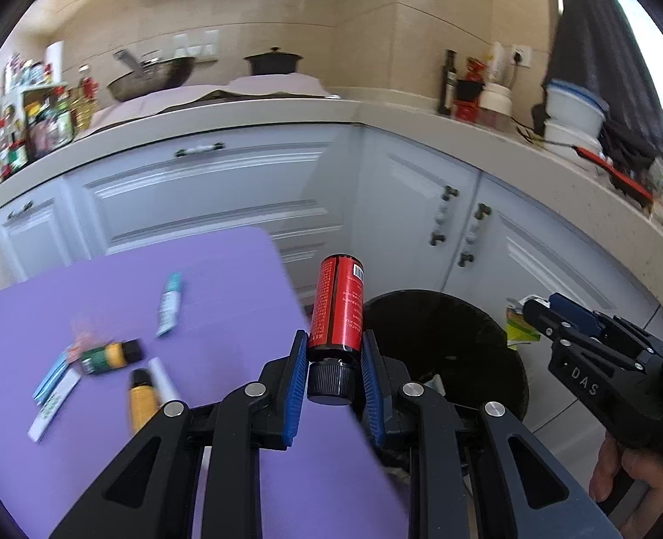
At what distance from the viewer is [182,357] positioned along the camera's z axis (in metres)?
0.201

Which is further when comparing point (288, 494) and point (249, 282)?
point (249, 282)

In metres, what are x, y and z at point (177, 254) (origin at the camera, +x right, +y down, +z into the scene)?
(-0.206, -0.020, 0.320)

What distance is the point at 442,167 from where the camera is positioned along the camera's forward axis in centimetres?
43.8

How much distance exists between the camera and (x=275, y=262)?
31.7 cm

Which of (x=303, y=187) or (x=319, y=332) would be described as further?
(x=303, y=187)

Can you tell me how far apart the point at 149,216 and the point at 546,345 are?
859 mm

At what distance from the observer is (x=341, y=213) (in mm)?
796

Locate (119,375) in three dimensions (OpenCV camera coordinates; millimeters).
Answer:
(-190, 94, 172)

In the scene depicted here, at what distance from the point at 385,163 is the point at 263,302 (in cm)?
48.8

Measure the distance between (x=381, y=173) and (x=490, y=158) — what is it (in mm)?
342

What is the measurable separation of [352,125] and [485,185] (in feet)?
1.346

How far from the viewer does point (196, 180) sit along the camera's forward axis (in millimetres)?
570

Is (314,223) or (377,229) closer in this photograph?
(377,229)

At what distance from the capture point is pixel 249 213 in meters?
0.682

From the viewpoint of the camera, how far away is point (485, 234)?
0.386 meters

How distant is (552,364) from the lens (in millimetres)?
98

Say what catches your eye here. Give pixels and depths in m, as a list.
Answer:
- red bottle [338, 311]: 0.114 m
